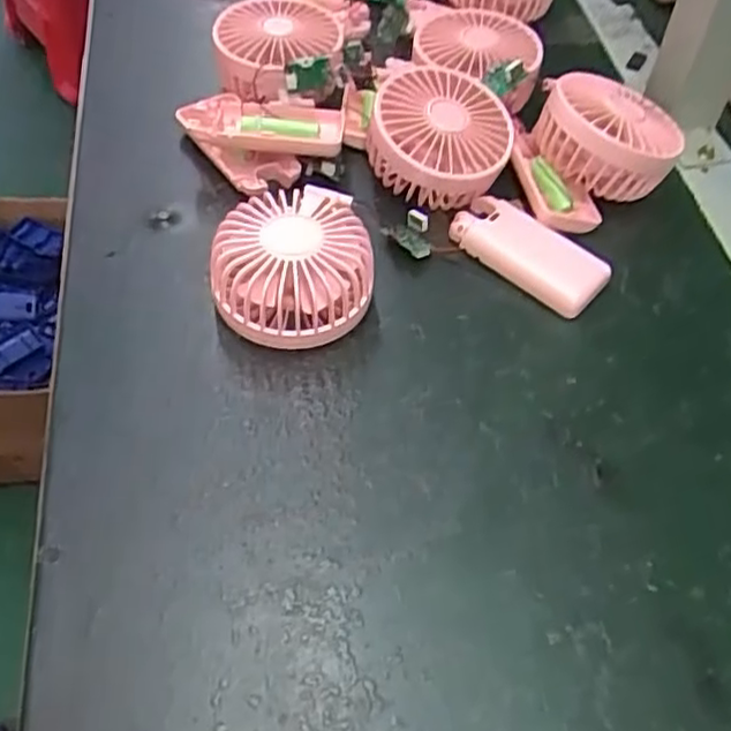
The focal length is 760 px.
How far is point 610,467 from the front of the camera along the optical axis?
1.246 feet

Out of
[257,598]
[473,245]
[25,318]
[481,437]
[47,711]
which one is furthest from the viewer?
[25,318]

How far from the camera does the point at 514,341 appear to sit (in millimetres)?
422

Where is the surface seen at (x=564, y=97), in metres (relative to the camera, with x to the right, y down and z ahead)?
(0.125, -0.169, 0.478)

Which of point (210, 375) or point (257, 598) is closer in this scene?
point (257, 598)

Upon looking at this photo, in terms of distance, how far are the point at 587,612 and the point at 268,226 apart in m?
0.24

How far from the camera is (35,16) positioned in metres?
1.56

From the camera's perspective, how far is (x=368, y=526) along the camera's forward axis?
35.3 cm

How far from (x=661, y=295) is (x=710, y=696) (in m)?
0.23

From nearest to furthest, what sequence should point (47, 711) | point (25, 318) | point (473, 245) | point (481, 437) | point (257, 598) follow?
point (47, 711), point (257, 598), point (481, 437), point (473, 245), point (25, 318)

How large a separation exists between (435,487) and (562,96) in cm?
27.3

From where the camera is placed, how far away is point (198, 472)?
366 millimetres

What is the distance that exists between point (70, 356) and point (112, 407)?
0.130 ft

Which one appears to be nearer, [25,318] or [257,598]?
[257,598]

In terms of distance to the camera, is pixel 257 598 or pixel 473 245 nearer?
pixel 257 598

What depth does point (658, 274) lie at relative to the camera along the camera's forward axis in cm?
47.1

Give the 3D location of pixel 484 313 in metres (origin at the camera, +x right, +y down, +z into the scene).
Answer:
(0.068, -0.030, 0.433)

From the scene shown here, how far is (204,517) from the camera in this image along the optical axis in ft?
1.16

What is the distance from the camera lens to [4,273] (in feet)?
3.45

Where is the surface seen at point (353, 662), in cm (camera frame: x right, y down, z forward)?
(-0.5, 12.4, 31.8)

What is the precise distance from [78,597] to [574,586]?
21.7 cm

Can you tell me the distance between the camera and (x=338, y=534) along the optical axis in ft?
1.15

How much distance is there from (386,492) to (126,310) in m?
0.18
